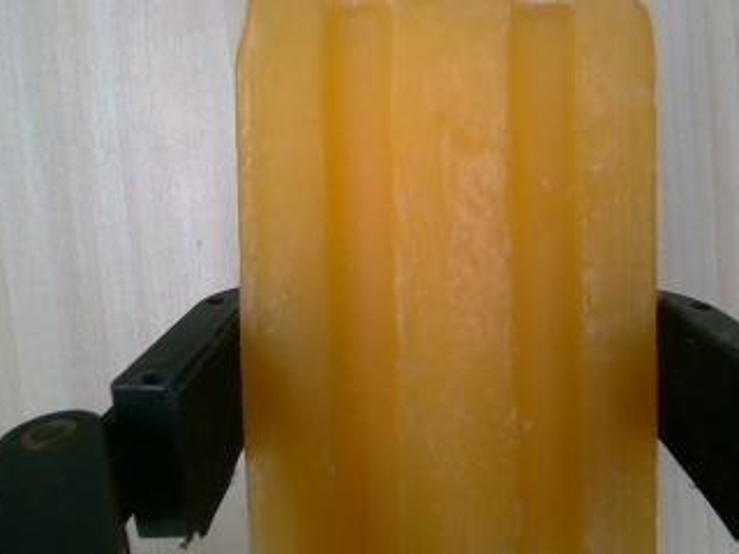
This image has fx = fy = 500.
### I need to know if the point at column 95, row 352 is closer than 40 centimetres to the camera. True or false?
true

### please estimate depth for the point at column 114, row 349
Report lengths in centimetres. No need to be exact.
17 centimetres

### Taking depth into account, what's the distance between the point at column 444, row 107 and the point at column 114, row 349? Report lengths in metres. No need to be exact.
0.14 metres

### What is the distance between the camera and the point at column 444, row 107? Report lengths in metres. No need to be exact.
0.08 metres

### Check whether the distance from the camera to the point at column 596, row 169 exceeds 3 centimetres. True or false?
true

